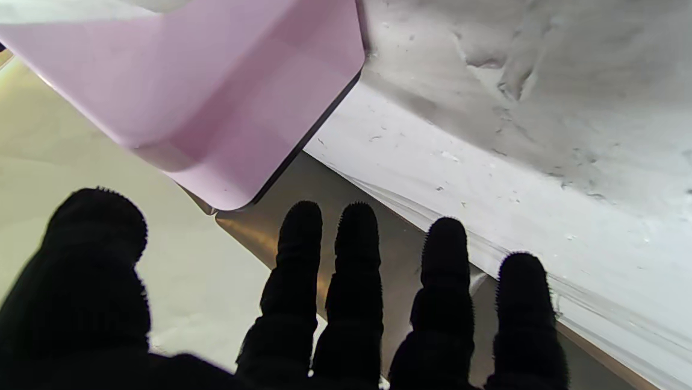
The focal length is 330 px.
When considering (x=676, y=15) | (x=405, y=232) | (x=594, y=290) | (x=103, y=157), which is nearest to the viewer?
(x=676, y=15)

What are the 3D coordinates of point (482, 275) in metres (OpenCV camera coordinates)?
(0.186, 0.110, 0.452)

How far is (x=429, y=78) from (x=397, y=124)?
0.221ft

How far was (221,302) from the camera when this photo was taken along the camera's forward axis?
484 millimetres

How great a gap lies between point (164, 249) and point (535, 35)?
22.29 inches

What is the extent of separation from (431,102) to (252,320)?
0.41 m

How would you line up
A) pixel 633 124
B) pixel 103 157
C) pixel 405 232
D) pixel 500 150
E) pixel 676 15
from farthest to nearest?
pixel 103 157 → pixel 405 232 → pixel 500 150 → pixel 633 124 → pixel 676 15

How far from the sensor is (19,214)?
0.58 meters

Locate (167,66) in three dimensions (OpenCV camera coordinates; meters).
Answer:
(-0.056, -0.040, 0.102)

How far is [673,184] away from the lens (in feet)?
0.41

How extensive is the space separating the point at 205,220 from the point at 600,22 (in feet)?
1.78

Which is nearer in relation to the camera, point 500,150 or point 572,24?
point 572,24

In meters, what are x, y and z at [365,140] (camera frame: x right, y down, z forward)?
(0.018, -0.050, 0.306)

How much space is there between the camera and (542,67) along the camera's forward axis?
0.388ft

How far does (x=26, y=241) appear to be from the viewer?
56.0 centimetres

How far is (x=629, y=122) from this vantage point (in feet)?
0.37

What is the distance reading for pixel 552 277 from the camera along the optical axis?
11.45 inches

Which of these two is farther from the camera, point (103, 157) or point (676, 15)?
point (103, 157)

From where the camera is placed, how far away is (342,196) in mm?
517

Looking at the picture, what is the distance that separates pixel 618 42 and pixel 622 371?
468mm

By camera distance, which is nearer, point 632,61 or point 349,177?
point 632,61

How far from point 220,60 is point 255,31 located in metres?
0.02

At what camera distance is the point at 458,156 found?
8.45 inches
